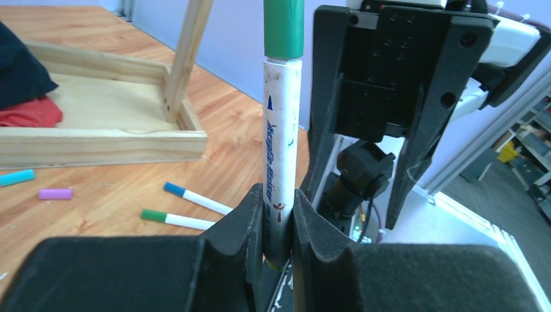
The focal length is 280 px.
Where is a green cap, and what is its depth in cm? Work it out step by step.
Pixel: (280, 51)
Endpoints: (264, 29), (303, 29)
Apparent size = 303 - 264 = 39 px
Real size ≈ 1.1 cm
Distance = focal length · real size / apparent size = 280 · 1.1 / 39 = 7.9 cm
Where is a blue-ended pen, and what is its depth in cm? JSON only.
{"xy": [173, 188], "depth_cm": 40.1}
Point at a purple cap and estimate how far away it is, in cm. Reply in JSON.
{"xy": [49, 194], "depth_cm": 31.9}
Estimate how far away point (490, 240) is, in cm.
72.4
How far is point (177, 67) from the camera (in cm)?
45.9
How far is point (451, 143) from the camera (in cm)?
70.4
